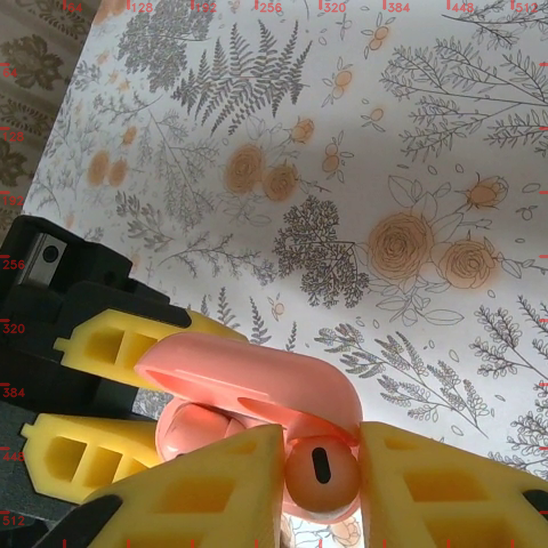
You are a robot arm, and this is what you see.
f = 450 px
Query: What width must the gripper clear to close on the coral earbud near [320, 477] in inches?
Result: The true width of the coral earbud near [320, 477] is 0.6 inches.
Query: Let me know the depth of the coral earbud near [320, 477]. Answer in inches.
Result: The coral earbud near [320, 477] lies at roughly 3.3 inches from the camera.
